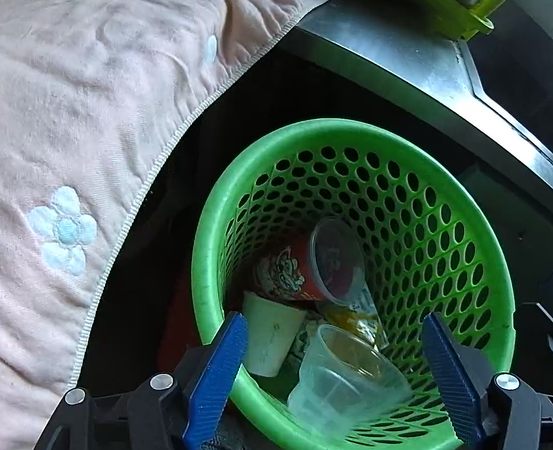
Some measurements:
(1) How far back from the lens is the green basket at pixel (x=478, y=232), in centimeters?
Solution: 26.1 centimeters
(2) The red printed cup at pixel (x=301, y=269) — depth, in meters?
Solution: 0.308 meters
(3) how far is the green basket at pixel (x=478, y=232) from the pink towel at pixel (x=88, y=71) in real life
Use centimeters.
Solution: 34.1 centimeters
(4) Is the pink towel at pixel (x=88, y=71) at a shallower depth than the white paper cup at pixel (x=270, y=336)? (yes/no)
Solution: yes
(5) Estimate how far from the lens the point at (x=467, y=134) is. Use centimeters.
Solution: 29.2 centimeters
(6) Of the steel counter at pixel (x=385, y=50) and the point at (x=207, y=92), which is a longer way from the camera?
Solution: the steel counter at pixel (x=385, y=50)
